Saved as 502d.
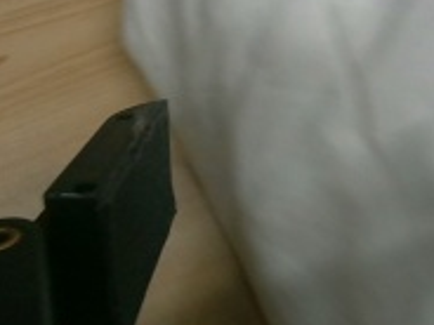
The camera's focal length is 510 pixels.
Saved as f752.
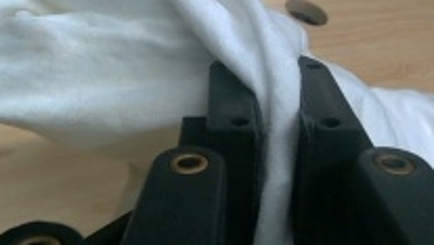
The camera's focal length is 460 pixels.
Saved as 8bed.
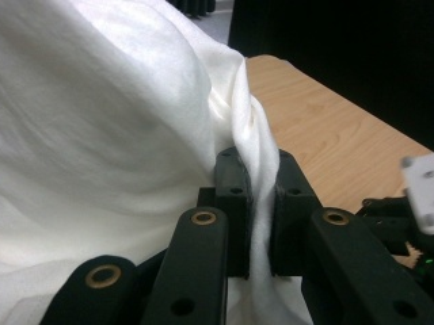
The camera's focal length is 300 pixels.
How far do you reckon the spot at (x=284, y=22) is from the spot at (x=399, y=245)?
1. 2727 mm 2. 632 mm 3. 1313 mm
3
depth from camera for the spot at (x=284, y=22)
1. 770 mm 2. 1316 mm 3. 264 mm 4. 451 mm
2
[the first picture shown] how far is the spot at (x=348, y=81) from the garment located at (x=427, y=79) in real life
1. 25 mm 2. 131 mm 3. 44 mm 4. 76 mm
1
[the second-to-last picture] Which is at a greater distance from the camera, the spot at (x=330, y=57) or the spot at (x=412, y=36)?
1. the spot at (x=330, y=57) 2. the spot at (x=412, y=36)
2
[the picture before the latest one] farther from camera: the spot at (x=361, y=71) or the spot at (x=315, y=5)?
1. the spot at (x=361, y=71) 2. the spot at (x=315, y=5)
2
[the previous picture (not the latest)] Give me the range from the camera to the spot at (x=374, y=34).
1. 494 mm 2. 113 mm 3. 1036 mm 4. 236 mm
1
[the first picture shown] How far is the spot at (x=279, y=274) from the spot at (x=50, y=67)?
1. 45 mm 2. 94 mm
2
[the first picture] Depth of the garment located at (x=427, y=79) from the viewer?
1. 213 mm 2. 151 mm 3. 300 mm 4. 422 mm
2
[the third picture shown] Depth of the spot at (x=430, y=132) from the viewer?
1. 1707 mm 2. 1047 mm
2
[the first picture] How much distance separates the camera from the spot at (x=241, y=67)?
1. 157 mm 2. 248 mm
1
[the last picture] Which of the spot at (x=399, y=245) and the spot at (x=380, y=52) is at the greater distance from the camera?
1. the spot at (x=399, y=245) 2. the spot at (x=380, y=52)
2
